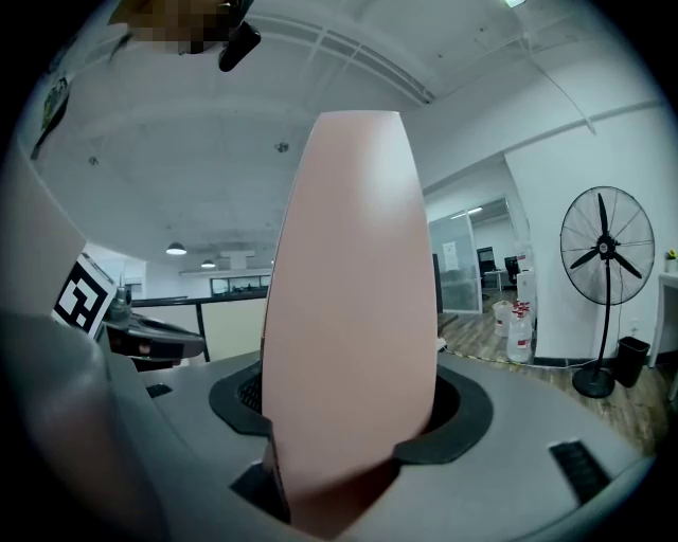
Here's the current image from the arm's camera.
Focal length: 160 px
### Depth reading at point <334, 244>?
around 7.8 cm

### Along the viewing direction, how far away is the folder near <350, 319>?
around 6.9 cm

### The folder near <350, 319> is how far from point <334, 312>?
around 0.8 cm

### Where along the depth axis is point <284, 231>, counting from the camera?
around 7.9 cm

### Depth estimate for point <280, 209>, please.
around 401.9 cm

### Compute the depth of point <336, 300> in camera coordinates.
around 7.0 cm

